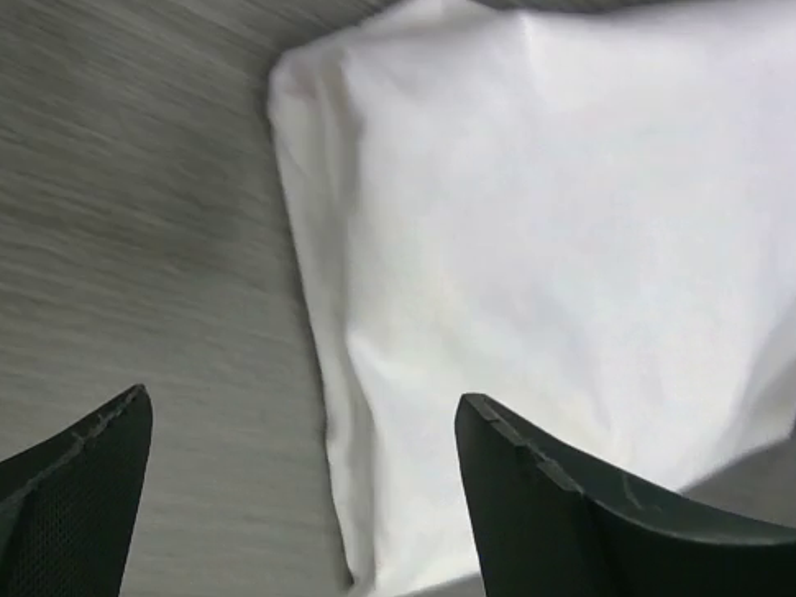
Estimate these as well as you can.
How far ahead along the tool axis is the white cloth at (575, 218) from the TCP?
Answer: approximately 9.1 cm
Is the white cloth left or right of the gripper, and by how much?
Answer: 9.3 cm to the right
